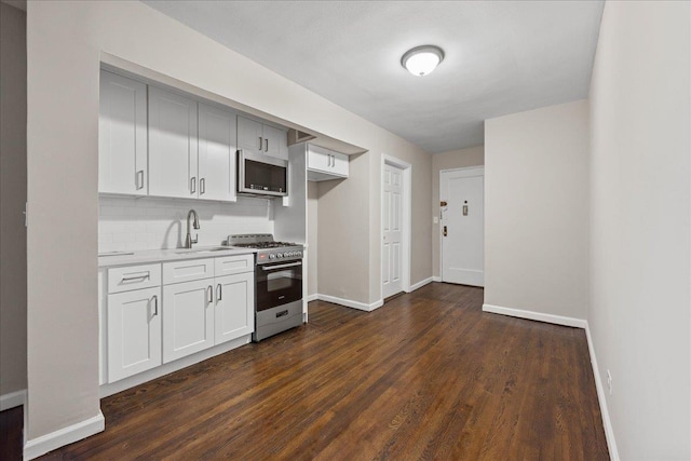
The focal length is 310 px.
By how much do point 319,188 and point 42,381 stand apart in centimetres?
359

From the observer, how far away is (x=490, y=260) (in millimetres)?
3988

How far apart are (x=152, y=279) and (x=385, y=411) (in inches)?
73.4

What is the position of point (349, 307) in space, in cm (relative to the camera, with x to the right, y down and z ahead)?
(5, 107, 429)

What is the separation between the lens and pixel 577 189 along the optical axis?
11.2 feet

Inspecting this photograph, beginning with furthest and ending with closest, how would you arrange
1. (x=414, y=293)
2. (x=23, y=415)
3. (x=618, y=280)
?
(x=414, y=293) → (x=23, y=415) → (x=618, y=280)

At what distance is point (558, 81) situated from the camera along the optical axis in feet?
9.72

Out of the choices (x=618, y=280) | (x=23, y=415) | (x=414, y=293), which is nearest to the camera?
(x=618, y=280)

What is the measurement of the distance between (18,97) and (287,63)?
186 centimetres

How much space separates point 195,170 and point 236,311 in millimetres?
1375

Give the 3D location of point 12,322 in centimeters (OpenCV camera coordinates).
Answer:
(-217, 60, 202)

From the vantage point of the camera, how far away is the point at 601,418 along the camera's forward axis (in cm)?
186

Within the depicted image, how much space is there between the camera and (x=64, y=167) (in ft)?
5.45

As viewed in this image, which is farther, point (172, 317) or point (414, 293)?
point (414, 293)

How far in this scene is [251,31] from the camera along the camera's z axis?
2.23 m

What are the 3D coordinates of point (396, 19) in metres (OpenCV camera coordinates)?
(0.35, -1.43, 2.10)

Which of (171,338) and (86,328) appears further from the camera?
(171,338)

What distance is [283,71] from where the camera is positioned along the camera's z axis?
279 centimetres

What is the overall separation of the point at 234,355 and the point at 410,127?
142 inches

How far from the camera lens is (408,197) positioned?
16.7ft

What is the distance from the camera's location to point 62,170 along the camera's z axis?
1655 millimetres

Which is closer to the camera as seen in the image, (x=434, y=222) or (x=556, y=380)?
(x=556, y=380)

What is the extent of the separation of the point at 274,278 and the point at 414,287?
9.55 feet
